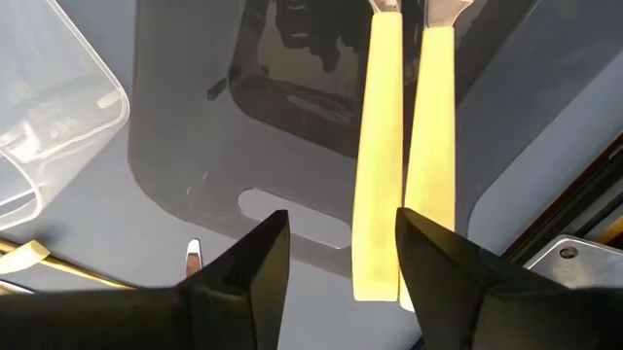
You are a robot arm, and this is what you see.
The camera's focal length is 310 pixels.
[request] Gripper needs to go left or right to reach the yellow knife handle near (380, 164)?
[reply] right
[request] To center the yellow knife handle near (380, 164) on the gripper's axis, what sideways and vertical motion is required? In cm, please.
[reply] right 1.4, up 2.1
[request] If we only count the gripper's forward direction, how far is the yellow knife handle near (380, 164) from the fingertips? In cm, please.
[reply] 0.9
